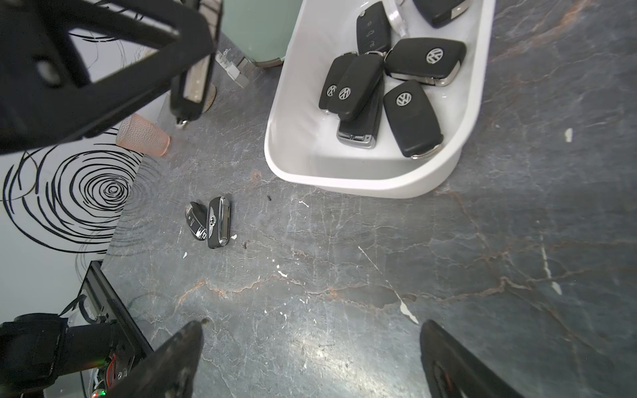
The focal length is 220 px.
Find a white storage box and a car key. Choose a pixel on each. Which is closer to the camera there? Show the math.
White storage box: at (308, 158), depth ≈ 24.2 cm
Car key: at (412, 119), depth ≈ 18.4 cm
Compare the depths: 18.4 < 24.2
Closer to the camera: car key
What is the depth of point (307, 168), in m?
0.233
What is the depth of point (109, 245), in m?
0.560
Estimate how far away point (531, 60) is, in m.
0.164
